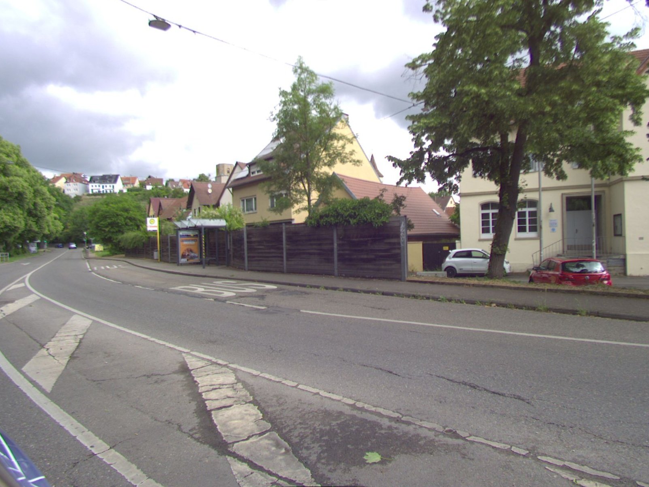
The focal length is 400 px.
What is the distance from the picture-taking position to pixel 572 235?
23169 mm

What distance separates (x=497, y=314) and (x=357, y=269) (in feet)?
22.5

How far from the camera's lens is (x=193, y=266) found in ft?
86.7

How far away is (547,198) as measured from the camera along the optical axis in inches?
900

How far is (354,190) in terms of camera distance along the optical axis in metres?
28.8

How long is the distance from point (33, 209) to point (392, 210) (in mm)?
57835

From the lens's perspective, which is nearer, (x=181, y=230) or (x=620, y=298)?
(x=620, y=298)

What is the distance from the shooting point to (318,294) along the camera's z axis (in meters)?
11.8

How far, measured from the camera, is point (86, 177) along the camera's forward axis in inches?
1377

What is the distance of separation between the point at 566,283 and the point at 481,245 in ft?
43.5

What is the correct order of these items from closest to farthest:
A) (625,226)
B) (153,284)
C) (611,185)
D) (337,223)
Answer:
(337,223)
(153,284)
(625,226)
(611,185)

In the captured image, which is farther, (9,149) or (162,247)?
(9,149)

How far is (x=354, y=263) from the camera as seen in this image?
47.6 feet

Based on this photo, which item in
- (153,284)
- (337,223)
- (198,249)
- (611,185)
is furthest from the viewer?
(198,249)

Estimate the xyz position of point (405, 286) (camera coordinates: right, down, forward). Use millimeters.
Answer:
(2373, 1232, 11953)

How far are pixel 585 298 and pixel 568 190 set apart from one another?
641 inches

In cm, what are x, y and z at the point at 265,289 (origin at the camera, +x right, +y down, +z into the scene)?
(-196, 149, 1330)

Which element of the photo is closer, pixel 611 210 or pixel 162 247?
pixel 611 210

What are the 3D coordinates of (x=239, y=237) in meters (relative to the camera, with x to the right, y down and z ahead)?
(-4.26, -0.29, 20.37)

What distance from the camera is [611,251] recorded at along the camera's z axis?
21807 millimetres

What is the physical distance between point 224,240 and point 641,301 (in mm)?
20395

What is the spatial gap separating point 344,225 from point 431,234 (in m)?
17.6

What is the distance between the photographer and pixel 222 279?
17220 mm
